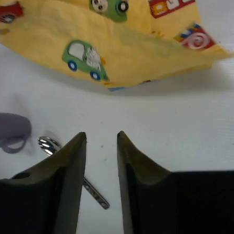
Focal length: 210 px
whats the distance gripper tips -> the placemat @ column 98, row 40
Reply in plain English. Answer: 16.0 cm, roughly.
